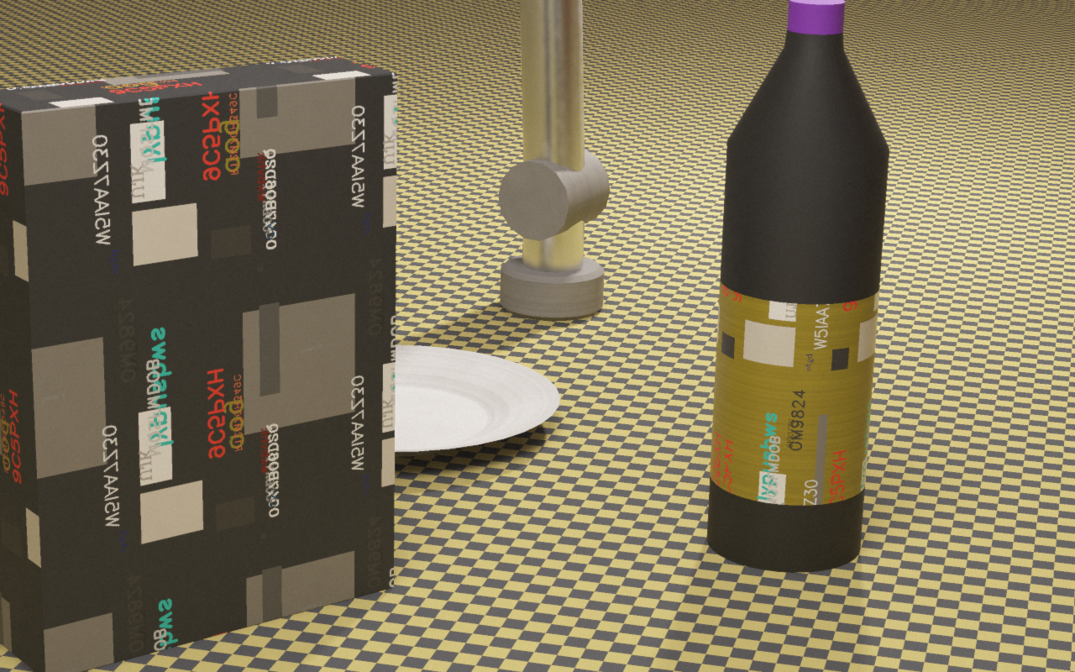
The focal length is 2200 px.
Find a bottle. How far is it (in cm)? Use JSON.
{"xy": [798, 308], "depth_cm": 117.6}
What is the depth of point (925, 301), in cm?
176.1
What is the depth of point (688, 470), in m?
1.372
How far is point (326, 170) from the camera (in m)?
1.092
